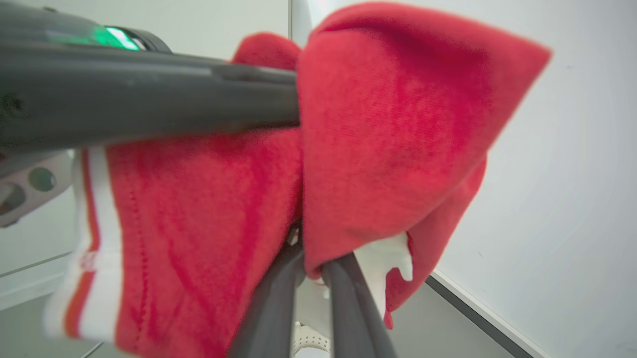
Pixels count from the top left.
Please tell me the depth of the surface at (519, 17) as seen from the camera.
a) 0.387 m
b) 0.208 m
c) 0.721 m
a
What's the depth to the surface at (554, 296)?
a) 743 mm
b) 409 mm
b
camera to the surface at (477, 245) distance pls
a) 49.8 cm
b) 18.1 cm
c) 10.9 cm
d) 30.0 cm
a
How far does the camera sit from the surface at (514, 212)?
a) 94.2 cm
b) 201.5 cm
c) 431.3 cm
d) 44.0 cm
d
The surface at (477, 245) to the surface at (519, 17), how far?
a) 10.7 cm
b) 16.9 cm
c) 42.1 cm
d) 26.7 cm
c
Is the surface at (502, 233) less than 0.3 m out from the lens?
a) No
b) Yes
a
